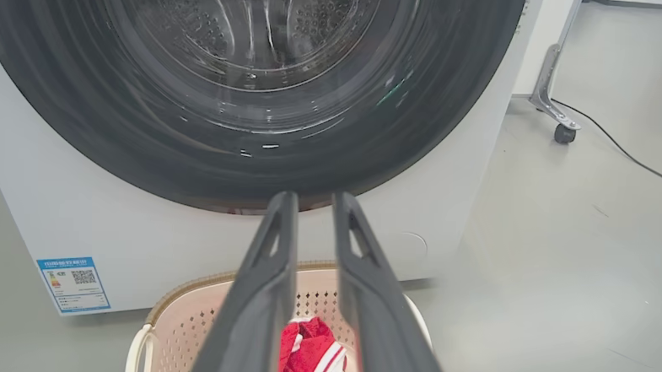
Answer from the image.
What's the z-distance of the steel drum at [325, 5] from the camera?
40.6 cm
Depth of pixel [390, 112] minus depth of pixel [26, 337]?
-10.6 cm
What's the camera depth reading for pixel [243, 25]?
40.6 cm
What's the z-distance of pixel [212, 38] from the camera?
40.4 cm
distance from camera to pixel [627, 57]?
184.7 cm
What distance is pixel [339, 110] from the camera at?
43.5 cm
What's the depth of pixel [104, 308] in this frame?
53.5 cm
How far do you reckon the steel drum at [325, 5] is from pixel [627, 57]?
199.9 cm
